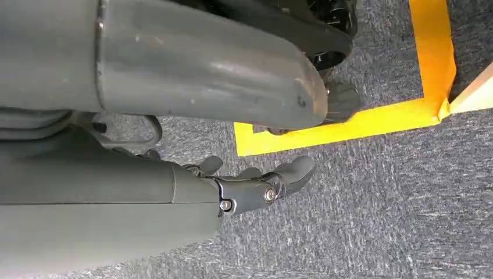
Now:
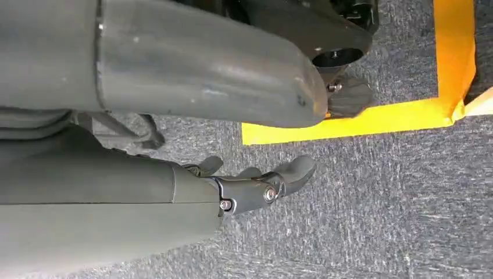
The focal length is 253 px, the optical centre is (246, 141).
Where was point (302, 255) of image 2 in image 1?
[304, 264]
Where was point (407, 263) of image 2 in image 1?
[410, 263]
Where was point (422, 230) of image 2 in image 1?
[422, 229]
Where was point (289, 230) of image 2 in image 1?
[289, 239]
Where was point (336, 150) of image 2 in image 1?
[330, 155]
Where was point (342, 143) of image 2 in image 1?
[335, 148]
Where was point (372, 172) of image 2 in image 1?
[367, 174]
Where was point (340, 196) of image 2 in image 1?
[337, 200]
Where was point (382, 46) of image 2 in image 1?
[366, 52]
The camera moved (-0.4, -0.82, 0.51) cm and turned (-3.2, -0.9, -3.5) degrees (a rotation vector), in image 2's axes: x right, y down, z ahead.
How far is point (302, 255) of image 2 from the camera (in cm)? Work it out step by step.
In image 1: (304, 264)
Lens distortion: small
With the camera's turn undone = (304, 264) rotated by (3.2, 0.9, 3.5) degrees = (300, 251)
Disparity in y = 251 - 255 = -4 px, too small to triangulate
Estimated depth ≈ 65.5 cm
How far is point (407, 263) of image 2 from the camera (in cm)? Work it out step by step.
In image 1: (410, 263)
Lens distortion: small
With the camera's turn undone = (410, 263) rotated by (3.2, 0.9, 3.5) degrees = (404, 257)
Disparity in y = 257 - 263 = -6 px, too small to triangulate
Estimated depth ≈ 53.3 cm
